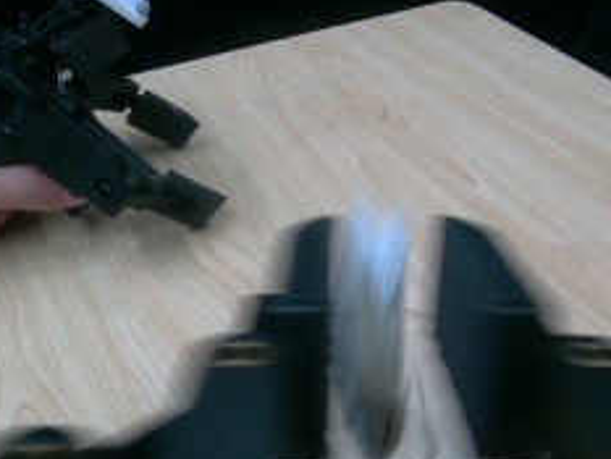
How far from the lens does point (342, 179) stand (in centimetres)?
36.6

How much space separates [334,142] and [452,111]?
100mm

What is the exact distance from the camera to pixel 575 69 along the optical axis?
0.478 m

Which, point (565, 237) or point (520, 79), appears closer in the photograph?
point (565, 237)

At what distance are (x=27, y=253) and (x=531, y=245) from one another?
28.1cm

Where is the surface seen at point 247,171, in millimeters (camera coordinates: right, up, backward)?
(-37, 37, -371)

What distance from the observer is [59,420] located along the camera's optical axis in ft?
0.798

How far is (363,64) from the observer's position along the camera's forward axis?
0.477 m

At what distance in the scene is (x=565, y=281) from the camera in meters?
0.304

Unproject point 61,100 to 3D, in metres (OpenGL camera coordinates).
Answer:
(-0.112, 0.059, -0.269)

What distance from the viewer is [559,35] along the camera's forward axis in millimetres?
1459

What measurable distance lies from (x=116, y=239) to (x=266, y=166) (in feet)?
0.346

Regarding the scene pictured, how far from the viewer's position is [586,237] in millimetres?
329

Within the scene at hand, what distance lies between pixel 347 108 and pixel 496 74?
0.460 ft

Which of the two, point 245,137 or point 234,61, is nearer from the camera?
point 245,137

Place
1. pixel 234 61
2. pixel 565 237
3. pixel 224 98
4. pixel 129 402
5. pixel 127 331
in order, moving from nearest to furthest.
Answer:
pixel 129 402, pixel 127 331, pixel 565 237, pixel 224 98, pixel 234 61

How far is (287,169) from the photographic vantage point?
1.223 ft

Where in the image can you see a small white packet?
(371, 321)
